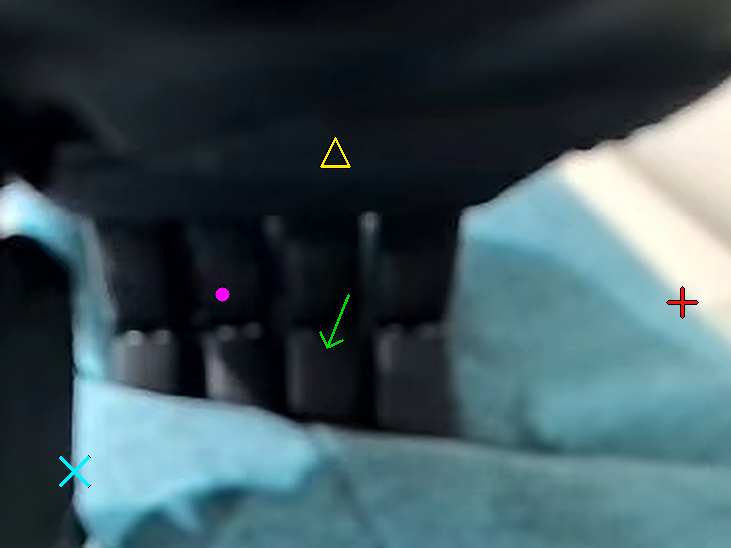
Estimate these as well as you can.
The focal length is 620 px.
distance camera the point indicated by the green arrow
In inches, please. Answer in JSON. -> {"answer_in": 4.4}
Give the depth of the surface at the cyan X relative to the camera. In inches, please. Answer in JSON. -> {"answer_in": 2.9}
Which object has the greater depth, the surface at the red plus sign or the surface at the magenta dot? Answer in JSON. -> {"answer": "surface at the red plus sign"}
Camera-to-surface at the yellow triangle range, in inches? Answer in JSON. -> {"answer_in": 2.7}
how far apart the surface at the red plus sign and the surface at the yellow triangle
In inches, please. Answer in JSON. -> {"answer_in": 4.6}
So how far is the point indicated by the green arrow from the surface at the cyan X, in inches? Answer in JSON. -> {"answer_in": 2.0}
